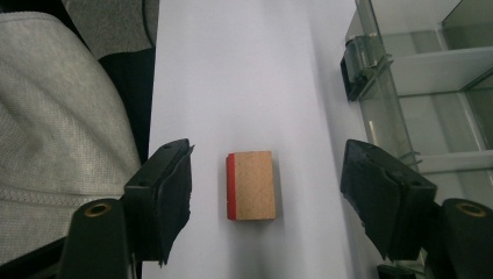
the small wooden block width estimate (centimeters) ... 2.4
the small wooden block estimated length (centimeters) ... 3.5
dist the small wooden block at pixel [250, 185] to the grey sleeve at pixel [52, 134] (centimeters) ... 15.4
